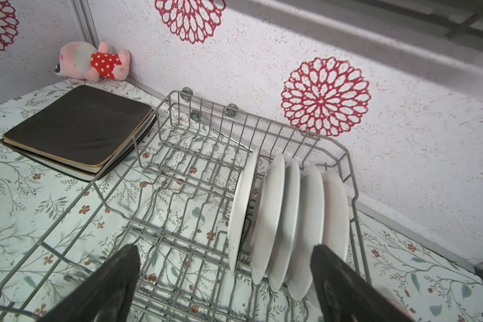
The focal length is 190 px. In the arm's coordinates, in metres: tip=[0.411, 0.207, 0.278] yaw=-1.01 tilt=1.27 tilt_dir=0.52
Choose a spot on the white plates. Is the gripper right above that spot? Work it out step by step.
White plates: pixel (283, 217)
Going straight down, the gripper lands at: (201, 321)
Error right in the image ≈ 0.082 m
Error up in the image ≈ 0.072 m
Image right, in the arm's axes = (cos(yaw), sin(yaw)) = (cos(-1.01), sin(-1.01)) = (0.532, -0.847)
Image up, in the arm's axes = (-sin(yaw), cos(yaw)) = (0.847, 0.532)
Move = error right × image right + error up × image up = 0.082 × (0.532, -0.847) + 0.072 × (0.847, 0.532) = (0.105, -0.031) m
Target = tip + move = (0.411, 0.207) + (0.105, -0.031) = (0.516, 0.176) m
Distance to move = √(0.105² + (-0.031)²) = 0.109 m
Lined up (within 0.02 m)? 0.109 ≥ 0.02, so no
